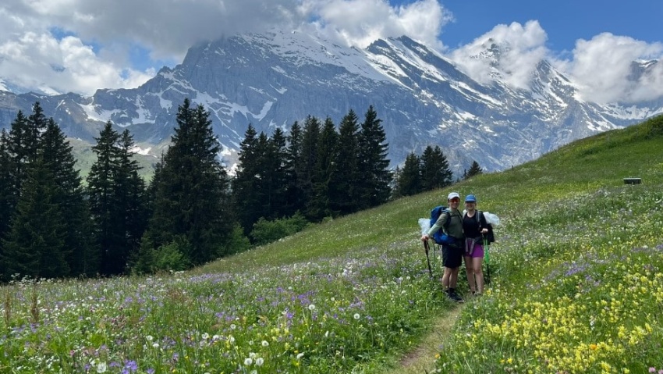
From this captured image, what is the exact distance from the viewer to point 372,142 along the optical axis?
61.6 metres

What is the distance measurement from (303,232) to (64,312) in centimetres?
3369

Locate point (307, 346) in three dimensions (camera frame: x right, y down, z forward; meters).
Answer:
(-0.34, 2.25, 6.05)

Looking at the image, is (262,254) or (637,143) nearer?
(262,254)

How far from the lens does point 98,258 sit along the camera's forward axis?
4741cm

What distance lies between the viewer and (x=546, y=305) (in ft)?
21.4

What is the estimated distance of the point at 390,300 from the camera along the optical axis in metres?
8.11

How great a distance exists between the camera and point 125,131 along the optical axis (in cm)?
5359

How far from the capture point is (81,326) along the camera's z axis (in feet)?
22.0

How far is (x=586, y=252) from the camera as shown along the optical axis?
9.67m

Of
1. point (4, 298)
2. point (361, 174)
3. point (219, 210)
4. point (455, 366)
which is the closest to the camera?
point (455, 366)

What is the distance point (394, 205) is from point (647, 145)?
21980 millimetres

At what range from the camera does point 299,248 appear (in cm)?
3012

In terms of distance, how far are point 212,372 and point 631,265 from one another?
6.73m

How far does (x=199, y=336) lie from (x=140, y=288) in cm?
539

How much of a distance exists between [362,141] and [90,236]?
3621 centimetres

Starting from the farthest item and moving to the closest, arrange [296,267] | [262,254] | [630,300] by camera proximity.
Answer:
[262,254], [296,267], [630,300]

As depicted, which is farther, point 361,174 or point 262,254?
point 361,174

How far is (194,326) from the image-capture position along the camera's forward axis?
21.1 ft

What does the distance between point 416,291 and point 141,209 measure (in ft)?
168

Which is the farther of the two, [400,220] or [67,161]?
[67,161]

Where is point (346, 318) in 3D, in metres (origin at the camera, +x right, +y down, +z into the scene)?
(0.25, 2.14, 6.95)

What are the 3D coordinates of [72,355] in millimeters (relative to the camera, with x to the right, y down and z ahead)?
(-2715, 1764, 4480)
